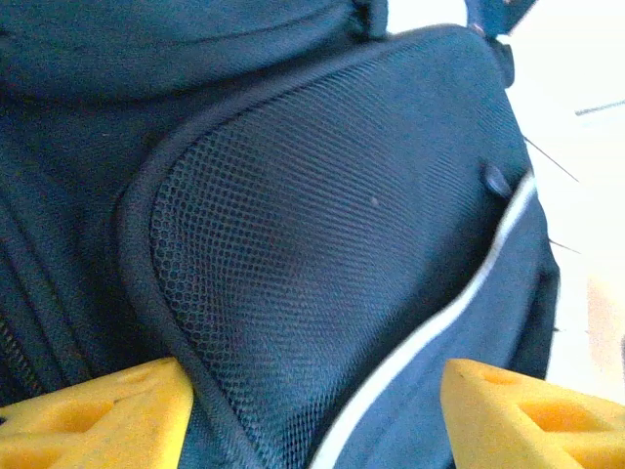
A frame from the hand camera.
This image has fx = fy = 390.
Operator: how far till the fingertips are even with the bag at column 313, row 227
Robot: roughly 3.6 centimetres
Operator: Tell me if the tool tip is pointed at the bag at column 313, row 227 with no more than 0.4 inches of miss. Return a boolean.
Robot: false
